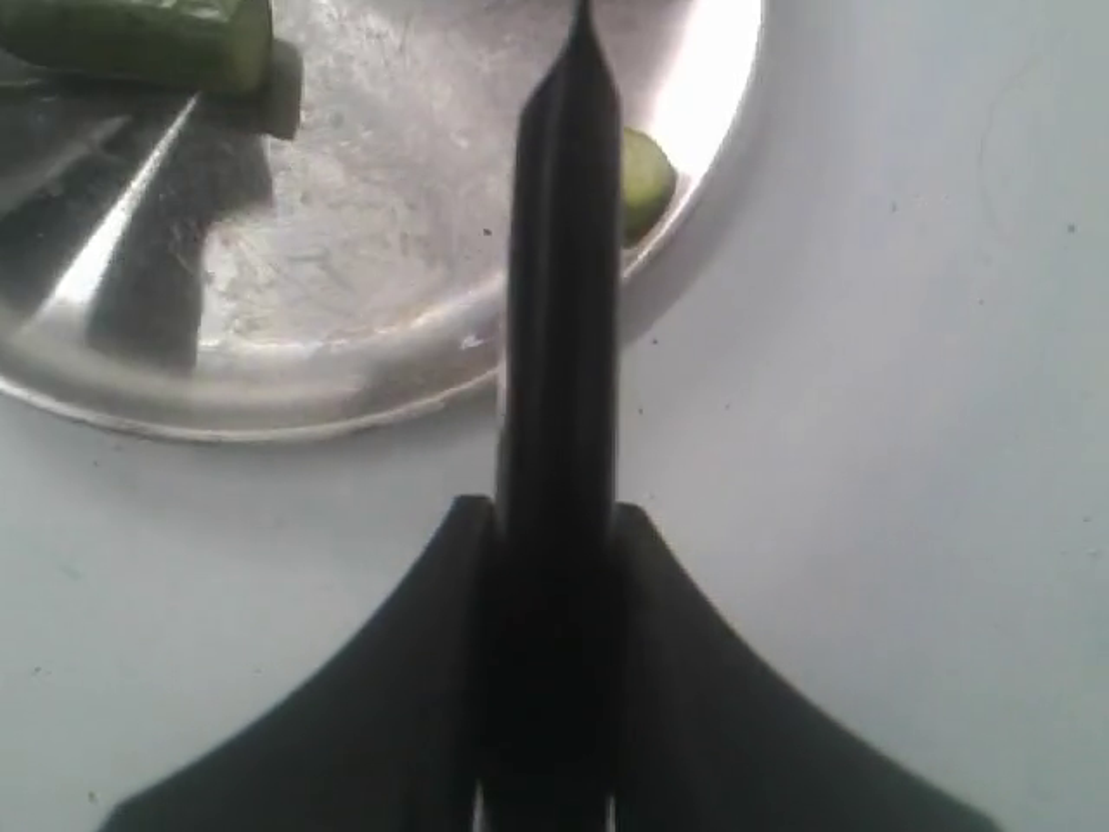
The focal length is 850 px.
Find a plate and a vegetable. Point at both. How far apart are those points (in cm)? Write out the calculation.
Plate: pixel (214, 281), depth ≈ 23.4 cm
Vegetable: pixel (648, 174), depth ≈ 22.9 cm
Gap across the image ≈ 12.1 cm
Depth gap = 23.4 - 22.9 = 0.5 cm
Distance = √(gap across the image² + depth gap²) = √(12.1² + 0.5²) = 12.1 cm
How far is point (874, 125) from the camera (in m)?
0.250
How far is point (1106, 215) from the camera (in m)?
0.244
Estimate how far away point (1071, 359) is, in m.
0.235
